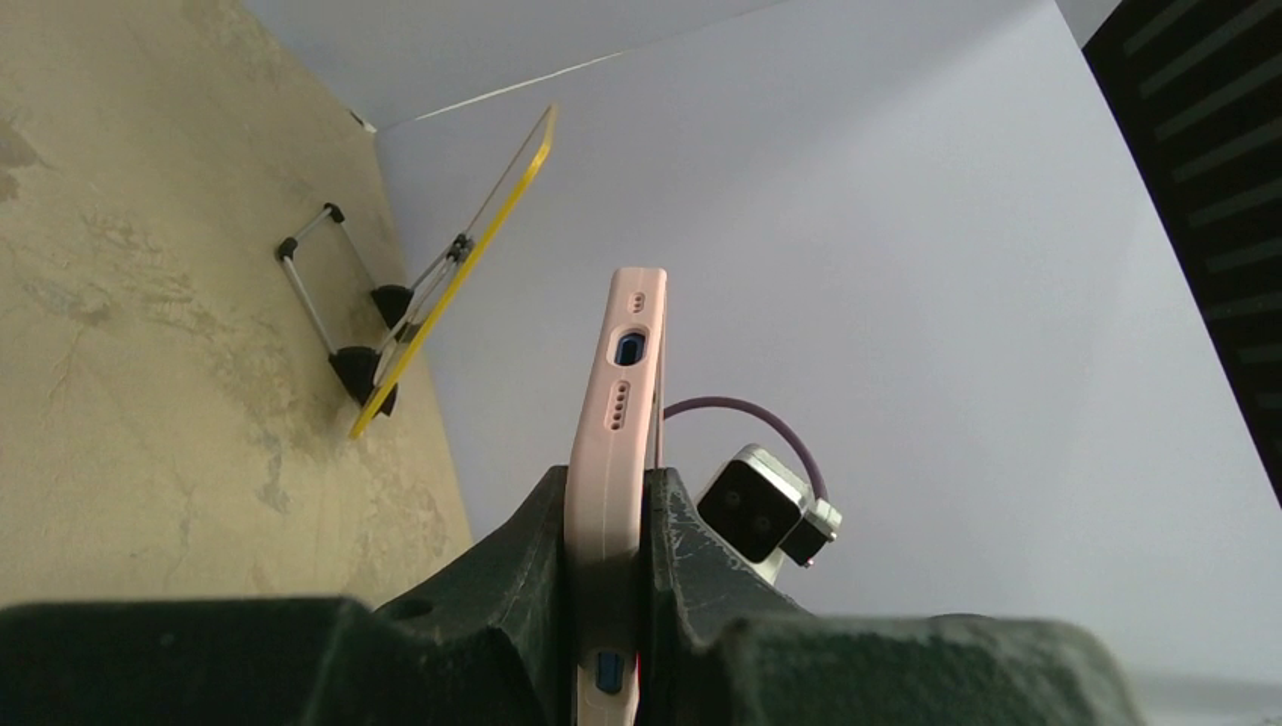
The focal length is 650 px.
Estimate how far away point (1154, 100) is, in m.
2.003
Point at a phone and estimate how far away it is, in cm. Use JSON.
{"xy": [616, 419], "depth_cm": 11.1}
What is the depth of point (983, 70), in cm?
84.0
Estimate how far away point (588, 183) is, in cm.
85.9
